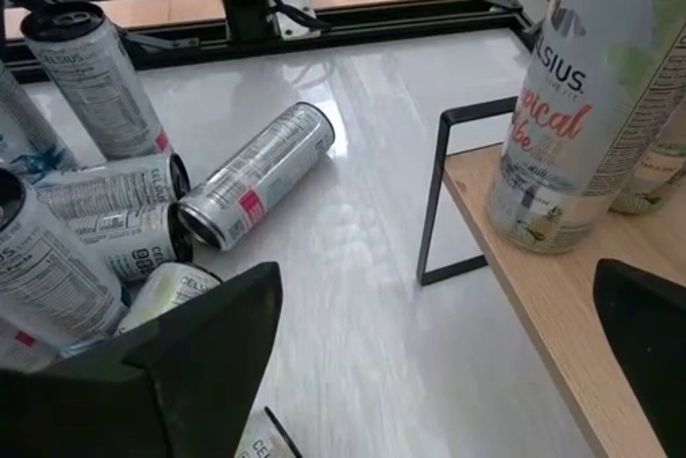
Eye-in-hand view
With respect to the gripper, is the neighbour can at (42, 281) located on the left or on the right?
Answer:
Left, no doubt.
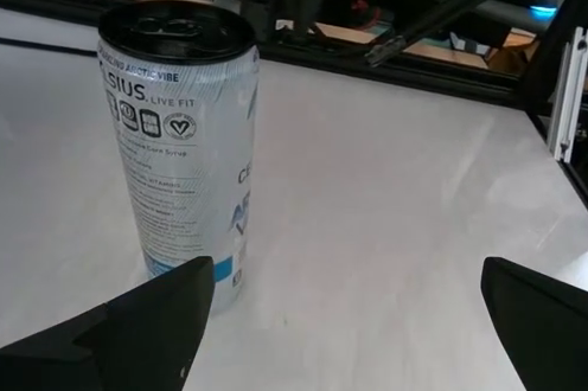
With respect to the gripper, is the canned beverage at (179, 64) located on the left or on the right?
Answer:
Left, no doubt.
